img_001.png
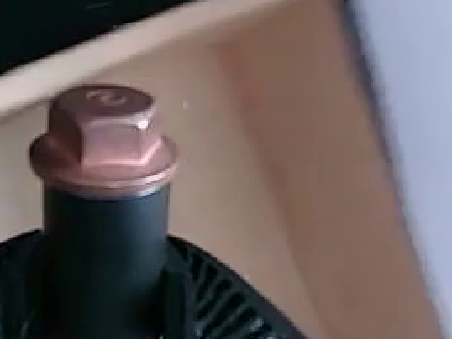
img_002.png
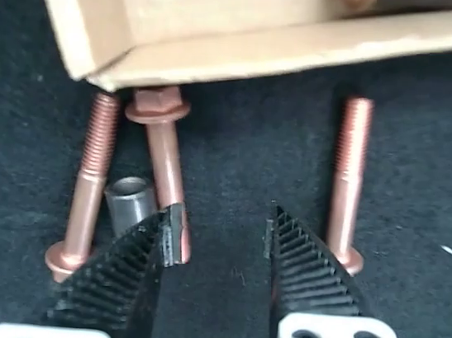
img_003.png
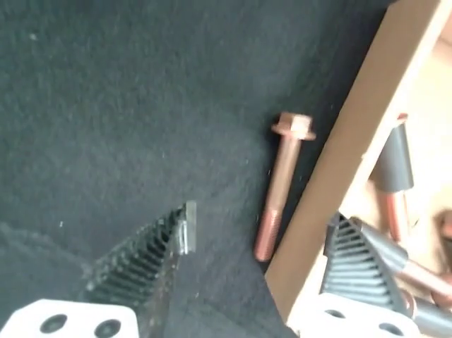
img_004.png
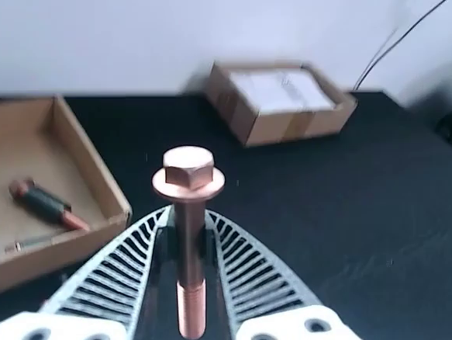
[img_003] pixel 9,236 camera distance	160 millimeters
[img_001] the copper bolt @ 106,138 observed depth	109 millimeters
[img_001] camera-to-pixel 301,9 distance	212 millimeters
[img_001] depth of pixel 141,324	124 millimeters
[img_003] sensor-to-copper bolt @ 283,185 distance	165 millimeters
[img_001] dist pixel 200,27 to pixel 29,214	58 millimeters
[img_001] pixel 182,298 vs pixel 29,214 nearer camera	pixel 182,298
